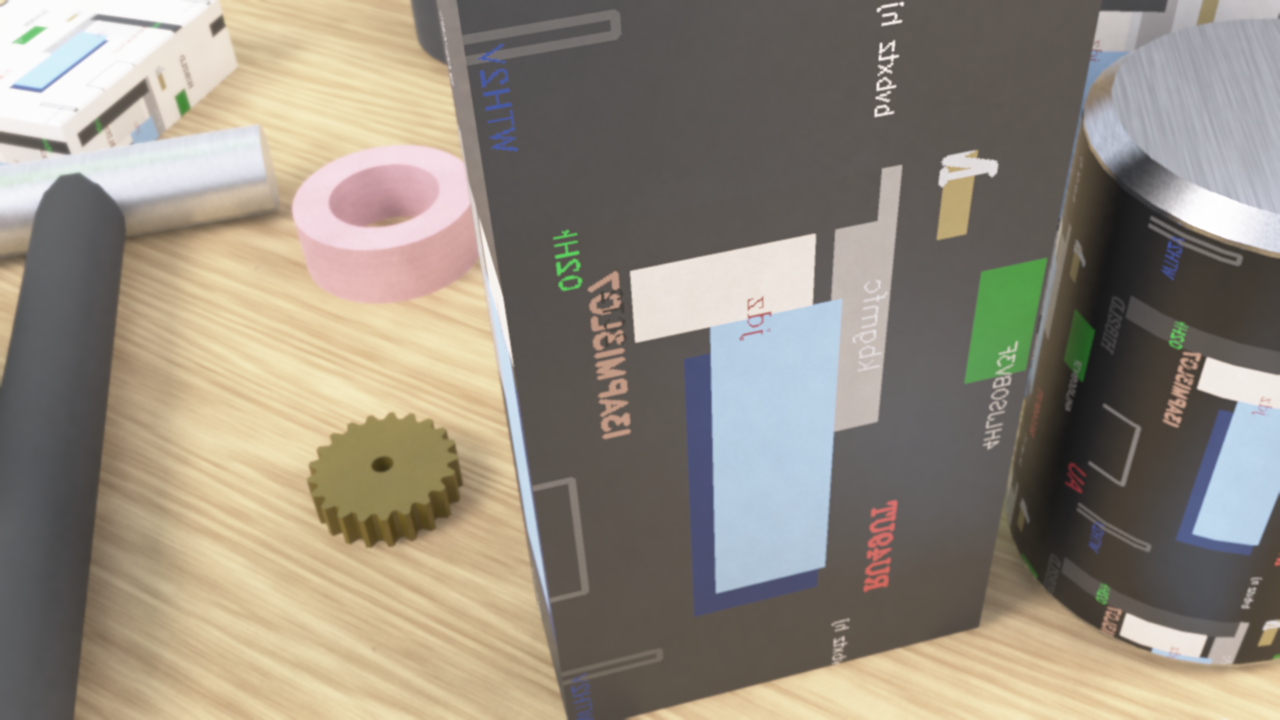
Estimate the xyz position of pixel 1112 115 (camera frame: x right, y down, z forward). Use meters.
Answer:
(0.081, -0.042, 0.225)

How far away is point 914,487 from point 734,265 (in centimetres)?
6.9

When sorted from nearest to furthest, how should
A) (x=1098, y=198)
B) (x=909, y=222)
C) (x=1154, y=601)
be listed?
(x=909, y=222) → (x=1098, y=198) → (x=1154, y=601)

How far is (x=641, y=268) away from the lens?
19.3 cm

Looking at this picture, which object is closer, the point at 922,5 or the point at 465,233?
the point at 922,5

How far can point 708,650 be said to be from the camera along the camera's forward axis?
0.850ft

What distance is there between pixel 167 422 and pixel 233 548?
0.05 meters

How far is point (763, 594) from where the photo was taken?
0.25 meters

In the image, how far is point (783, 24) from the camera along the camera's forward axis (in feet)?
0.57

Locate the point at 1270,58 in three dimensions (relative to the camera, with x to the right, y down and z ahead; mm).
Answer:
(113, -54, 236)

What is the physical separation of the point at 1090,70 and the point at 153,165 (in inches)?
10.37

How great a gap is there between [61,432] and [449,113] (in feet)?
0.62

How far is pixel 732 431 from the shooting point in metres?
0.22

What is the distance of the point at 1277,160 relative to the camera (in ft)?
0.69

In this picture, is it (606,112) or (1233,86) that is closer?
(606,112)

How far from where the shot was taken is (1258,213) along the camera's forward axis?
0.664 ft

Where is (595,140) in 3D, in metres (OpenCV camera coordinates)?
(-0.006, -0.030, 0.177)

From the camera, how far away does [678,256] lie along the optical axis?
0.635 feet

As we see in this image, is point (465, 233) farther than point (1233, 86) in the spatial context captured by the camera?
Yes

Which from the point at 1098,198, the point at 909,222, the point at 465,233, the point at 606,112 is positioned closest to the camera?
the point at 606,112

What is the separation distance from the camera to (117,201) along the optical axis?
0.39m

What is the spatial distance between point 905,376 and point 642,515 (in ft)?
0.17

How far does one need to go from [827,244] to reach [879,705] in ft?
0.37
